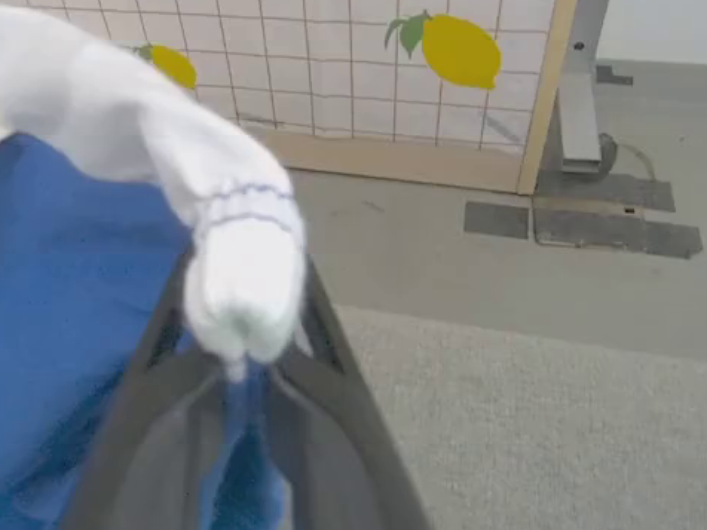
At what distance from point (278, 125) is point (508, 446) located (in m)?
0.623

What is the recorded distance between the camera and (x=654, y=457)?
13.47 inches

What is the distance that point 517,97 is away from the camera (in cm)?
80.7

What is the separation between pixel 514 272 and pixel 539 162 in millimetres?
130

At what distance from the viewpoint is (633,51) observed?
955mm

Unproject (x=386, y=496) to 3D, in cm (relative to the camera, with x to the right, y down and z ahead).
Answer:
(0.3, 2.0, 6.8)

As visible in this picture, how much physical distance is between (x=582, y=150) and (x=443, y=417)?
58.6 centimetres

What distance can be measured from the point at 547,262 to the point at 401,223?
16.5 cm

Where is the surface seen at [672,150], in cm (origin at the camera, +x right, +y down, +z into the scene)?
(38.0, -14.2, 96.2)

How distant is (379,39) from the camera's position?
30.54 inches

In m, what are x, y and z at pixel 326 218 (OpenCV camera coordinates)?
(-0.033, -0.056, 0.895)

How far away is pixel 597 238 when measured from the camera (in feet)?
2.888

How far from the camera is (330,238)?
87.7 centimetres

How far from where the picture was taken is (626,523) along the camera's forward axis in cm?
32.1

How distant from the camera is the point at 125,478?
0.215 ft

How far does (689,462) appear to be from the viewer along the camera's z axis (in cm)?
34.1
